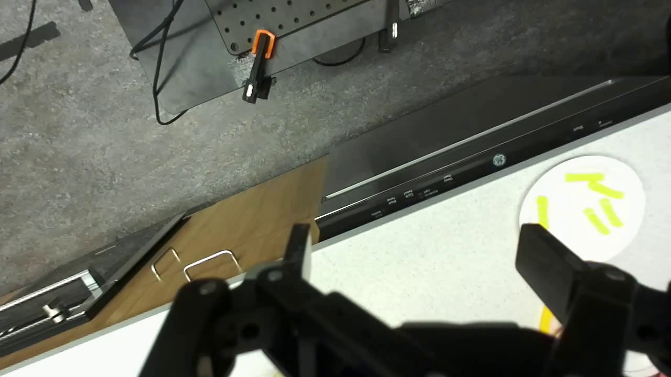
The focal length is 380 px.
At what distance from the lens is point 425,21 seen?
1199 millimetres

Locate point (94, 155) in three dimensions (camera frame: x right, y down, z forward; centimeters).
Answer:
(-86.5, -12.1, 137.4)

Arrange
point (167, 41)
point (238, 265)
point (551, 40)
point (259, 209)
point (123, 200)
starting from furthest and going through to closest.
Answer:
point (123, 200)
point (551, 40)
point (259, 209)
point (238, 265)
point (167, 41)

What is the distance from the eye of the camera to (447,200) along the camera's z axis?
0.551m

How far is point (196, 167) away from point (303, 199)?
627mm

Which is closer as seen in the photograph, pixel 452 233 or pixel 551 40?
pixel 452 233

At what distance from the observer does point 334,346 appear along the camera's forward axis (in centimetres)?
8.4

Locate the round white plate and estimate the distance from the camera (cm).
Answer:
(569, 217), 54.3 cm

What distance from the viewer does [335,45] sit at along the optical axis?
0.557 metres

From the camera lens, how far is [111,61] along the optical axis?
126.7 centimetres

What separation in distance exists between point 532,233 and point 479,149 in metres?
0.502

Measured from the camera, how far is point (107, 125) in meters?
1.338

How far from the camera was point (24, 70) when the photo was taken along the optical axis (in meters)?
1.283

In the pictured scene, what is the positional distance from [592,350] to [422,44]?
126.4cm

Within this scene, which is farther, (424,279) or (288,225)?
(288,225)

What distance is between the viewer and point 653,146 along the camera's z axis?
1.682 feet

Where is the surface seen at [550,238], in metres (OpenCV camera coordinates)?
(0.077, 0.018, 0.138)

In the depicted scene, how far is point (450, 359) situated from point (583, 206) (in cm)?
55.5
